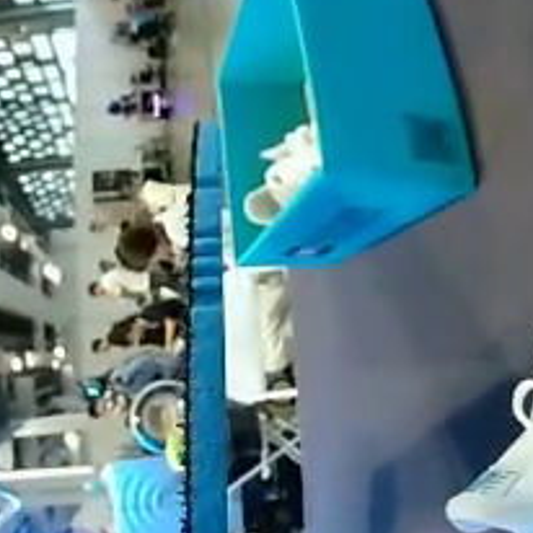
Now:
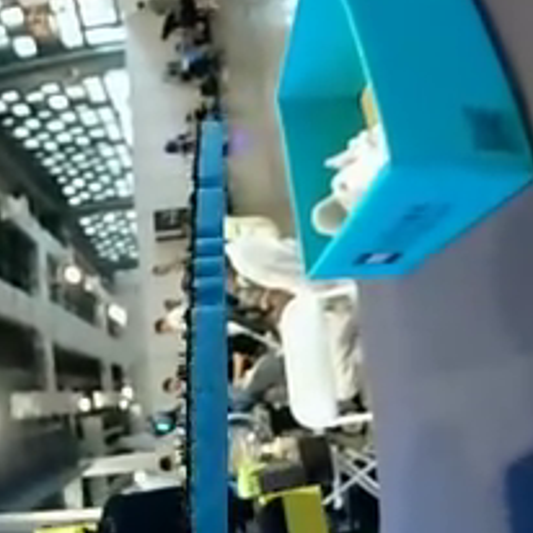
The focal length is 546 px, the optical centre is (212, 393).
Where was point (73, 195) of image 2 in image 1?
[13, 152]
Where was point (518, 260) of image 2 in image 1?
[449, 267]
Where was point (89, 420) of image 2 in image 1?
[20, 380]
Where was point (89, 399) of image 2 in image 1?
[21, 359]
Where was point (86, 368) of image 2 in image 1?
[19, 328]
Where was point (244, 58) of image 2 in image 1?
[195, 22]
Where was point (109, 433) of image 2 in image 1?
[41, 393]
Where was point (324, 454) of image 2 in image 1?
[252, 423]
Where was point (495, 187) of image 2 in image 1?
[432, 195]
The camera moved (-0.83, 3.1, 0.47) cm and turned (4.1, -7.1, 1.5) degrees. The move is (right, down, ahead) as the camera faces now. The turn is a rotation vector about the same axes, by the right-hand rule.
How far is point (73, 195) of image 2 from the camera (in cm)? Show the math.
Same point in image 1: (13, 152)
Lens distortion: too large to triangulate
Depth ≈ 739.1 cm
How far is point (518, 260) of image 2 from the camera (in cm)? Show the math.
Same point in image 1: (449, 267)
Lens distortion: too large to triangulate
Depth ≈ 43.0 cm
